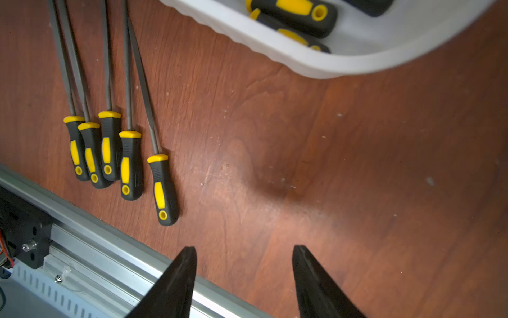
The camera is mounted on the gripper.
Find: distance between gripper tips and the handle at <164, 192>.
roughly 101 millimeters
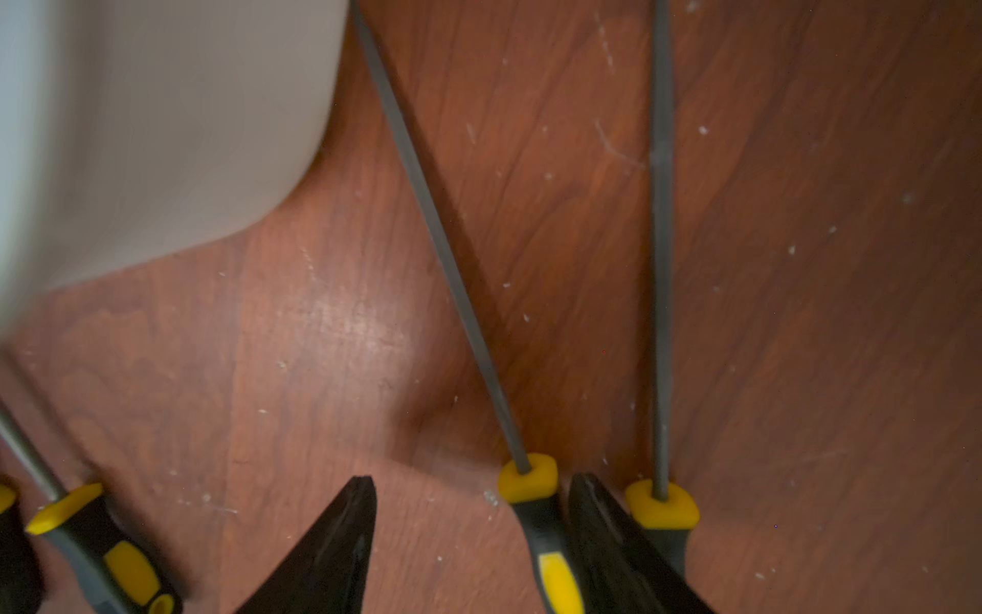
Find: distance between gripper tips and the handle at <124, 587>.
roughly 131 millimeters
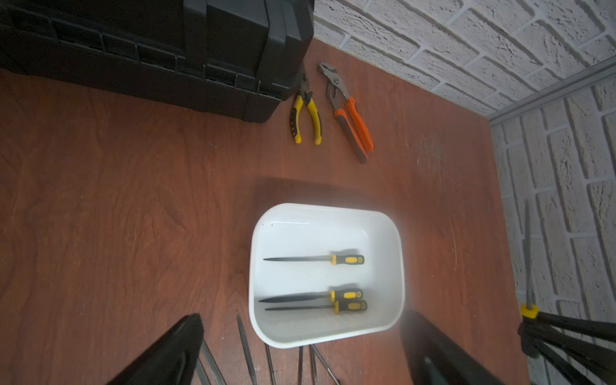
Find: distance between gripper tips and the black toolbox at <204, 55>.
roughly 243 millimeters
